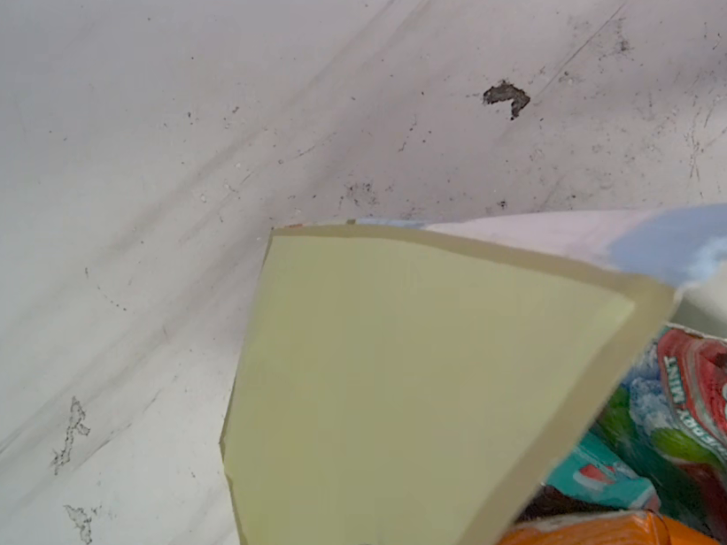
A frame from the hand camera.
Question: What's the range from the camera to the surface at x=565, y=43 (meters)?
Answer: 0.416

Question: The surface at x=69, y=97 or the surface at x=703, y=177, farther from camera?
Answer: surface at x=69, y=97

Question: What's the camera depth reading for the surface at x=68, y=171 (meters)?
Answer: 0.453

Question: distance the surface at x=565, y=43 and the surface at x=590, y=12
Answer in meters.
Answer: 0.029

Question: What's the depth to the surface at x=227, y=287 (meters)?
Answer: 0.425

Question: The surface at x=590, y=12 is how far from the camera (meters)?
Answer: 0.417

